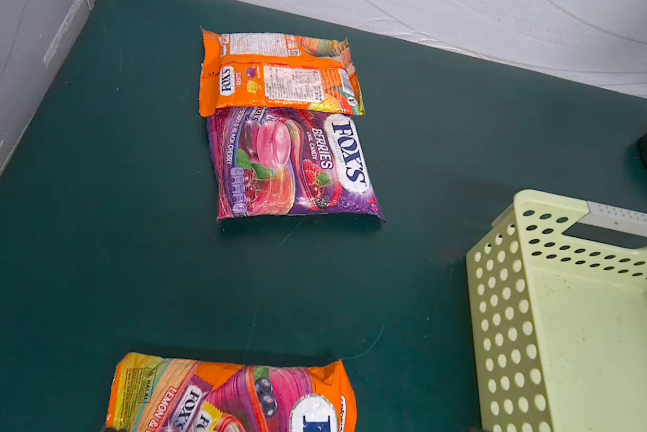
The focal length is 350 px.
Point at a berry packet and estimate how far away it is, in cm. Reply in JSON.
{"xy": [285, 155], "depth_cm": 31.9}
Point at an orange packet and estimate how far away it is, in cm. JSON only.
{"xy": [261, 68], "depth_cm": 35.9}
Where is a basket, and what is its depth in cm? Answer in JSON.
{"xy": [640, 375], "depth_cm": 30.3}
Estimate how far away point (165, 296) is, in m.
0.279
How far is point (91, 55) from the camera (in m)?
0.371
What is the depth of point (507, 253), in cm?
26.3
